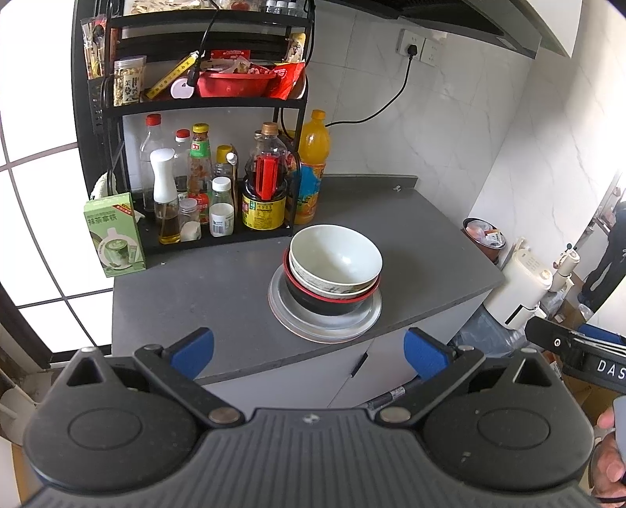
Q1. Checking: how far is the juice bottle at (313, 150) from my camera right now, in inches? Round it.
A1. roughly 24 in

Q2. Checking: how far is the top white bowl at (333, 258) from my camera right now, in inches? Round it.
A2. roughly 21 in

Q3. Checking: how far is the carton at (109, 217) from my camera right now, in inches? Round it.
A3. roughly 17 in

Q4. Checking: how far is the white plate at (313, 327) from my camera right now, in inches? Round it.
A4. roughly 18 in

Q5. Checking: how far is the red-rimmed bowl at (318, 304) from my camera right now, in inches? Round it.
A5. roughly 18 in

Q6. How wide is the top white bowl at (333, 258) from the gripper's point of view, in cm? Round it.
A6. roughly 15 cm

